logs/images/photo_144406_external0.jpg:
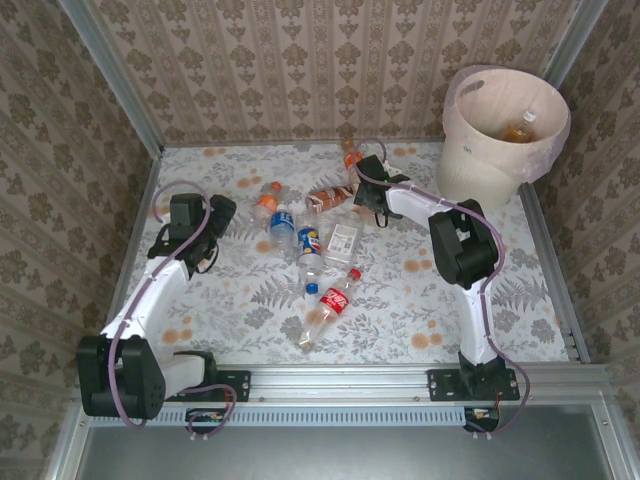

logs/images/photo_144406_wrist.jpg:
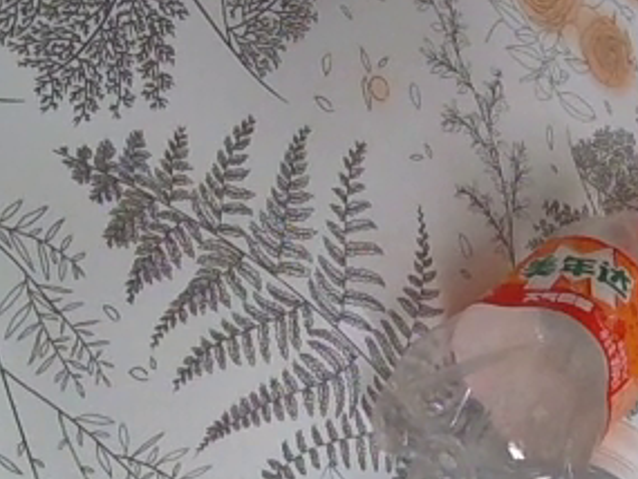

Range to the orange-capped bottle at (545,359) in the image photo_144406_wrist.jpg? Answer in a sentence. In camera coordinates, the orange-capped bottle at (545,359) in the image photo_144406_wrist.jpg has a depth of 8.9 inches.
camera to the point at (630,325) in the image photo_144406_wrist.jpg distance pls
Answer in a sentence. The depth at the point at (630,325) in the image photo_144406_wrist.jpg is 9.8 inches.
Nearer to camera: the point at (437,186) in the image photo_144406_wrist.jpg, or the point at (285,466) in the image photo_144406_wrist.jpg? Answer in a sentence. Looking at the point at (437,186) in the image photo_144406_wrist.jpg and the point at (285,466) in the image photo_144406_wrist.jpg, what sits nearer the lens is the point at (285,466) in the image photo_144406_wrist.jpg.
